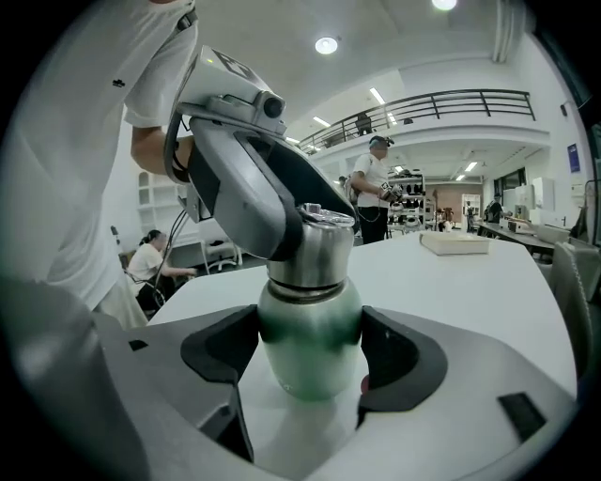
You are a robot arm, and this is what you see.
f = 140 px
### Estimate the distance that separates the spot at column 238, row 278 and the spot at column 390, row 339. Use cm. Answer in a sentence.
The direct distance between the spot at column 238, row 278 and the spot at column 390, row 339 works out to 33.1 centimeters.

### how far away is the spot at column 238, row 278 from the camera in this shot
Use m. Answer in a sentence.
The camera is separated from the spot at column 238, row 278 by 0.310 meters.

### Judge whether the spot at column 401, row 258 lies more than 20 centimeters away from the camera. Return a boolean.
true

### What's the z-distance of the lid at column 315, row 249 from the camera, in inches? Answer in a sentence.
The range from the camera to the lid at column 315, row 249 is 2.2 inches.

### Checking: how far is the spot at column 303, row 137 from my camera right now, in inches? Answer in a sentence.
Along the camera's viewing axis, the spot at column 303, row 137 is 181.1 inches out.

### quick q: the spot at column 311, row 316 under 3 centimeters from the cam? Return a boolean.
false

